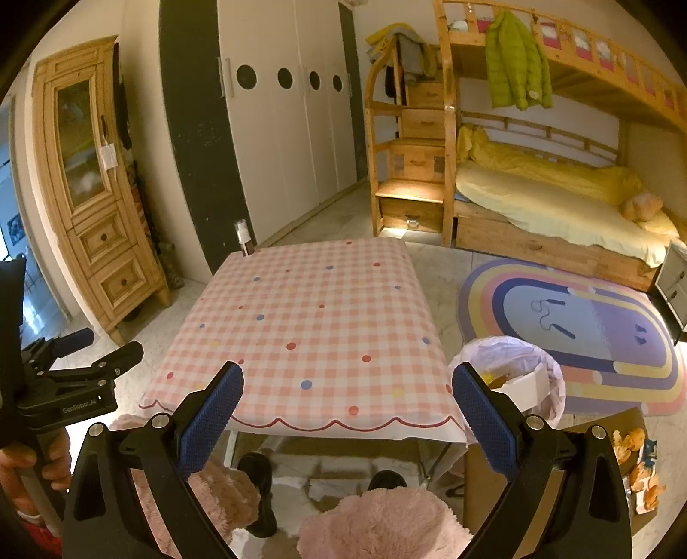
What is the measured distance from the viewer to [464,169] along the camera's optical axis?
1.396 metres

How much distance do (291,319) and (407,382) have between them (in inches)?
8.66

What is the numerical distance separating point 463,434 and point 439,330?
723 mm

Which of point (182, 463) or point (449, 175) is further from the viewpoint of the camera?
point (449, 175)

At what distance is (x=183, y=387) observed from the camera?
0.333 metres

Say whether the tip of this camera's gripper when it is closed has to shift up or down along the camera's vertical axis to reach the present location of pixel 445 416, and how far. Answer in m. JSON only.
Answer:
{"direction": "down", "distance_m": 0.113}

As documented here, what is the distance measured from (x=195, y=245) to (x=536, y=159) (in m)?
2.746

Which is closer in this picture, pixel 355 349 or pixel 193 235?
pixel 355 349

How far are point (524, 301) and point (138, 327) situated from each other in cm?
198.8

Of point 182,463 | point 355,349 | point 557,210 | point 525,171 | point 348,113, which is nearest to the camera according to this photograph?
point 182,463

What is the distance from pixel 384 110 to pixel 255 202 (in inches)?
39.48

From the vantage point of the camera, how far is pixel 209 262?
1.280 metres

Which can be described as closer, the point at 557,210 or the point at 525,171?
the point at 557,210

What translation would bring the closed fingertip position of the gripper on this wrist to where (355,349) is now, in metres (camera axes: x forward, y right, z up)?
(0.248, 0.010, -0.045)

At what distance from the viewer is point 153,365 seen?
92.0 centimetres

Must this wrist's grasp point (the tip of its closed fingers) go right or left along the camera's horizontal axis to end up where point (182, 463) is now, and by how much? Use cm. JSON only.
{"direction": "left", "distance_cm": 5.0}

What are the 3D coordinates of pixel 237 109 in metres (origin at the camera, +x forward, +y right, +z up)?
(1.117, -0.610, 1.013)

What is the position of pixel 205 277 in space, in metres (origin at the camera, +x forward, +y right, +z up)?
(1.370, -0.813, 0.086)

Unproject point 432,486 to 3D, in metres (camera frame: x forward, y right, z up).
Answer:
(0.518, 0.216, -0.494)

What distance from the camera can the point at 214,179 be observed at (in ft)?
3.823

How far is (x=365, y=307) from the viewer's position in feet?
1.479

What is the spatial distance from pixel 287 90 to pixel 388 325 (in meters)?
1.800

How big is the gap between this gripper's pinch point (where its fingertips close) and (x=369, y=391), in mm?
208

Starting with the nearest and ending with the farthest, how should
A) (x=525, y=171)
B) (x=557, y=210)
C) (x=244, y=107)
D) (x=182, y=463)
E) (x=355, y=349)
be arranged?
(x=182, y=463), (x=355, y=349), (x=557, y=210), (x=244, y=107), (x=525, y=171)

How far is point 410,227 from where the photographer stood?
1.650 metres

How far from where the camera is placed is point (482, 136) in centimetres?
180.5

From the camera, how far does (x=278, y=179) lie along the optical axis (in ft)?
5.283
